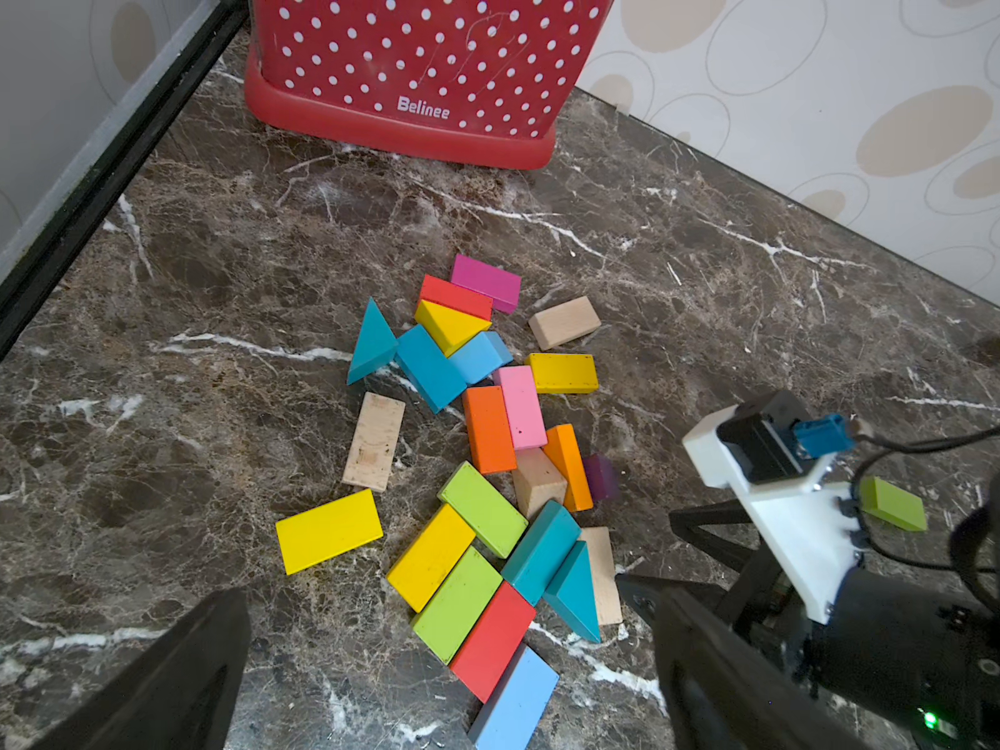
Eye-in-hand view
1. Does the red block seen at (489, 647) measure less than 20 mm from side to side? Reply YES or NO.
NO
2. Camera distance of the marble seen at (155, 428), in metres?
0.267 m
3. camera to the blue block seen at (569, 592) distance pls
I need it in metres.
0.275 m
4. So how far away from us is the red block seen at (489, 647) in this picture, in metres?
0.266 m
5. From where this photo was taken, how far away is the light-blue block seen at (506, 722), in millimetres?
255 mm
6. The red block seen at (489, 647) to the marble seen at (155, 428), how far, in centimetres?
24.9 cm
